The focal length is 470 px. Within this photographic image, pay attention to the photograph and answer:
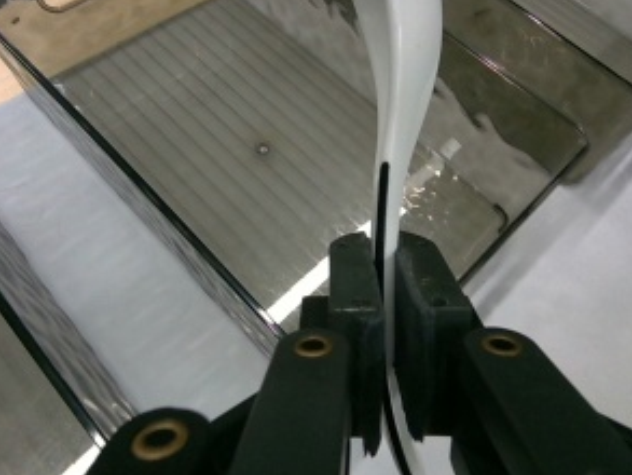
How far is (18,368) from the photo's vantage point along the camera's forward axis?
0.211m

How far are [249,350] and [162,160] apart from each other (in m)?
0.116

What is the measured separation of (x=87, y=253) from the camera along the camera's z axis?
238 mm

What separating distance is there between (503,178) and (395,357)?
183 mm

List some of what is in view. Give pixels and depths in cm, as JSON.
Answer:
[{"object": "spoon", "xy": [408, 76], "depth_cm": 8.8}]

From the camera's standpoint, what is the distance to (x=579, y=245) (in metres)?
0.256

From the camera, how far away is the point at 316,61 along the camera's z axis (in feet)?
0.983

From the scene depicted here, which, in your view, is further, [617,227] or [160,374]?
[617,227]

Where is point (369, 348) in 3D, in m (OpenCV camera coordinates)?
(0.009, 0.018, 0.075)

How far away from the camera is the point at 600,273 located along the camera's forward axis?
249mm

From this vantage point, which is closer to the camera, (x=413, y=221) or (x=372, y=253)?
(x=372, y=253)

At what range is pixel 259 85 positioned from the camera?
29.0 cm

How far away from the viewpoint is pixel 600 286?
0.246 m

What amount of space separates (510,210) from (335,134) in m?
0.109

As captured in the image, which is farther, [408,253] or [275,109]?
[275,109]

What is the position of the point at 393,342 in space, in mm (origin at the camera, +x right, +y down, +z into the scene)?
(15, 21, 92)

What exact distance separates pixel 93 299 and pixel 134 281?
2.0cm

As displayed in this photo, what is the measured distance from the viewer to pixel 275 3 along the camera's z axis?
0.302m
